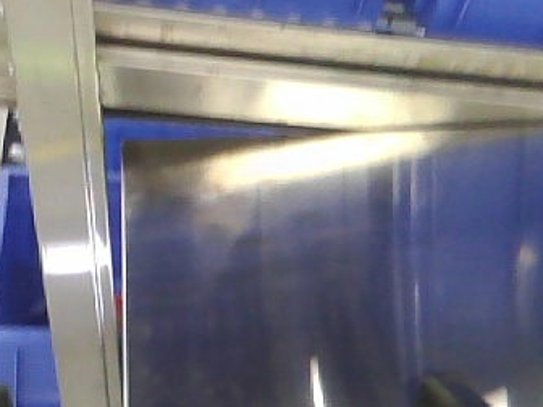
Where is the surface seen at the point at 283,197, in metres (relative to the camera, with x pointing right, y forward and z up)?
(0.009, 0.603, 0.004)

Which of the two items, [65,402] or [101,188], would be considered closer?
[101,188]

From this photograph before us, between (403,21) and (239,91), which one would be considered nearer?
(239,91)

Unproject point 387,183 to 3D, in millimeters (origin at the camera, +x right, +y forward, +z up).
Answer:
(90, 630, 16)

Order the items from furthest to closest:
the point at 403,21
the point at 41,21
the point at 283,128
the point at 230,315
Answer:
the point at 403,21
the point at 283,128
the point at 41,21
the point at 230,315

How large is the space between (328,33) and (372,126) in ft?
0.291

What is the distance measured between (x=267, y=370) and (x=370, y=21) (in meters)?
0.452

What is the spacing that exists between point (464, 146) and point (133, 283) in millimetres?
322

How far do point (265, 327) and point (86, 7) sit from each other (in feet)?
0.906

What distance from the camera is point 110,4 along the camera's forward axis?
663 mm

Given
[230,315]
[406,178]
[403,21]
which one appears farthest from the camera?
[403,21]

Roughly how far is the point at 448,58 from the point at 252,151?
20.7 cm

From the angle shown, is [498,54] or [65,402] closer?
[498,54]

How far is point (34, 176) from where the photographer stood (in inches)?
25.28

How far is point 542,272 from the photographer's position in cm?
54.6

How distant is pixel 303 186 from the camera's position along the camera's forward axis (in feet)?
2.026

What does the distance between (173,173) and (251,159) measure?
0.067 meters

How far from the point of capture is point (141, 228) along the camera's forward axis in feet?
1.838

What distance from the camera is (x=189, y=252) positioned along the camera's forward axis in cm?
54.0

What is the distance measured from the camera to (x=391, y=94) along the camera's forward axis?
689 millimetres

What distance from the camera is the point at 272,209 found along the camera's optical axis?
1.934 ft

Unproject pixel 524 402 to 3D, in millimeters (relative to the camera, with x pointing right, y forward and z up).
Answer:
(138, 445, -110)

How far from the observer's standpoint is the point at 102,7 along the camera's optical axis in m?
0.654
